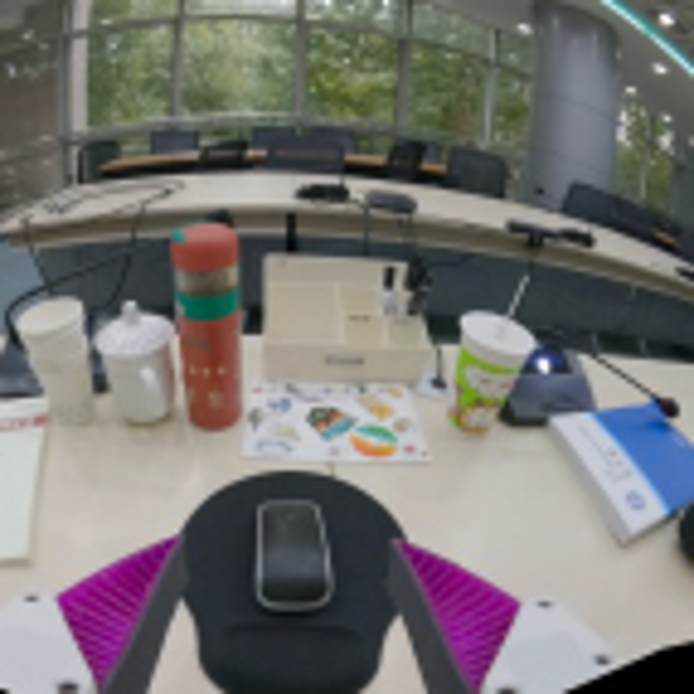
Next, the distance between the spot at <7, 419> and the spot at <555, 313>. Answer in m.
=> Just about 2.811 m.
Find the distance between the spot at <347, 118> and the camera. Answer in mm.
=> It's about 4707 mm away.
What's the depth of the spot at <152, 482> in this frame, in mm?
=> The spot at <152, 482> sits about 381 mm away.
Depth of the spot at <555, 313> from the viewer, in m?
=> It's 2.537 m away.
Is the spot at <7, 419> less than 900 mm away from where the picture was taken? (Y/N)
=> Y
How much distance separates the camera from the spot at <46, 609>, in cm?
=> The depth is 7.1 cm.
